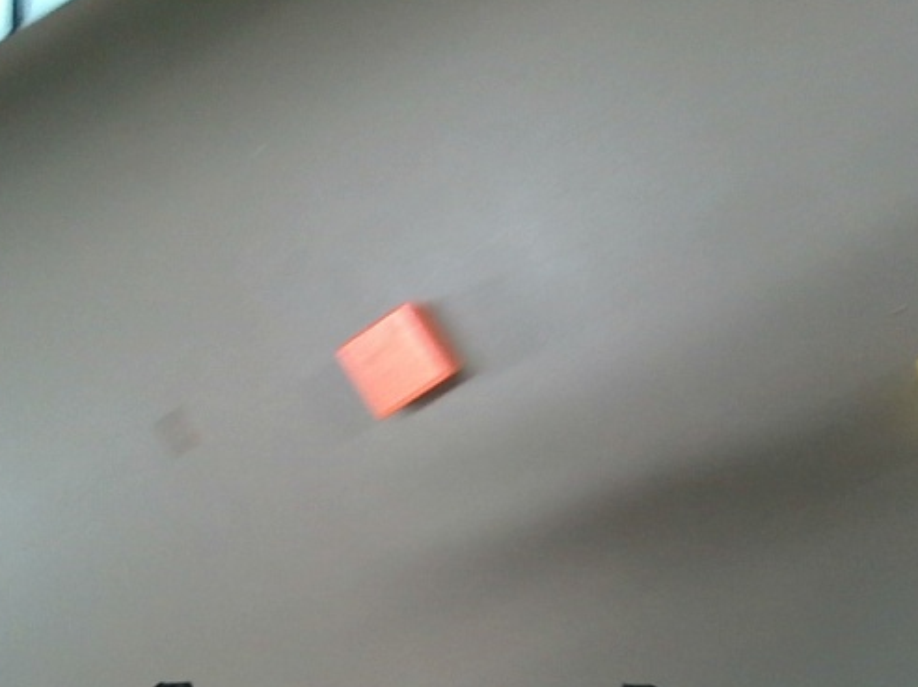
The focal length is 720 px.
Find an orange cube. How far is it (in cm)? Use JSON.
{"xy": [397, 358], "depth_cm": 41.9}
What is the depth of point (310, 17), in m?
0.442
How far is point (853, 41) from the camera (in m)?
0.396
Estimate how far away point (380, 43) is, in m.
0.437
